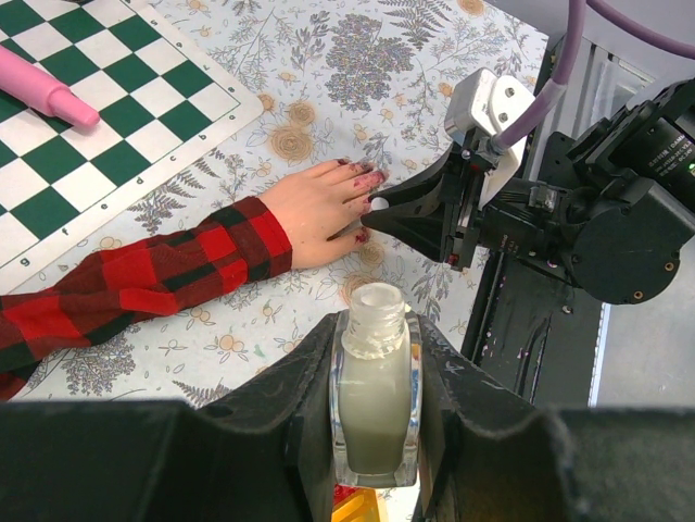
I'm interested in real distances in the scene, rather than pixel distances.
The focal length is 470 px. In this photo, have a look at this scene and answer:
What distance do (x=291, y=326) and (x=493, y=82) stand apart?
256 millimetres

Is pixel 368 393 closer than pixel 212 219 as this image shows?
Yes

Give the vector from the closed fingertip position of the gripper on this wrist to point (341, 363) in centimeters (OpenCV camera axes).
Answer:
(-1.1, 0.4, -3.9)

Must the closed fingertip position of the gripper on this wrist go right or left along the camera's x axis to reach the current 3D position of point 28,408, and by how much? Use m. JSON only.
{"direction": "left", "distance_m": 0.033}

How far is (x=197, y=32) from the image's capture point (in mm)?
519

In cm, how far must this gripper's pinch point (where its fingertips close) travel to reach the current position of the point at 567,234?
18.6

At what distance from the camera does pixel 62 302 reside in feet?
1.11

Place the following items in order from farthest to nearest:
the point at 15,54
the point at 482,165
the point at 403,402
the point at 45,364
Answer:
the point at 15,54 → the point at 45,364 → the point at 482,165 → the point at 403,402

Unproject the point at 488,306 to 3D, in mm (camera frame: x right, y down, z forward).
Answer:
(143, 46, 462)

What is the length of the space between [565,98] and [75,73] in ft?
1.87

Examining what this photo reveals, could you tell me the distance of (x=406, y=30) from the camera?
59.3cm

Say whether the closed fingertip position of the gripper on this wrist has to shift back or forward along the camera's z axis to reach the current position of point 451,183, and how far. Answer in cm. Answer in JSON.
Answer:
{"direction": "forward", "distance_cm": 16.2}

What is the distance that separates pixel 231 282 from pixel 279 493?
12.90 inches

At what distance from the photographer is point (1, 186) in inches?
16.13

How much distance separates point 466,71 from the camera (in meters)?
0.59

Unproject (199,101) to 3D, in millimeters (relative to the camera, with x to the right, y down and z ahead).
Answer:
(-148, -160, 484)

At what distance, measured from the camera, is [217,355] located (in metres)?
0.39

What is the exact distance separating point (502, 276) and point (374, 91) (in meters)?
0.26

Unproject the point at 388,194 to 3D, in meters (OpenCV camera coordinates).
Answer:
(0.035, -0.057, 0.396)

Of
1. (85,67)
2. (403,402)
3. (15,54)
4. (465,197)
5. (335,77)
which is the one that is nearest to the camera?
(403,402)

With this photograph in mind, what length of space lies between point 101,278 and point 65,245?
2.88 inches

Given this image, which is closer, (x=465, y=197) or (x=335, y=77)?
(x=465, y=197)

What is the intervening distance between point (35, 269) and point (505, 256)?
0.43m

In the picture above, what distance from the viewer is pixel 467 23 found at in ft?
2.05

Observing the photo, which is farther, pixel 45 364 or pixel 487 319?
pixel 487 319

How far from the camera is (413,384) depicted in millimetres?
107

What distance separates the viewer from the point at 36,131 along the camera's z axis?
0.43 metres
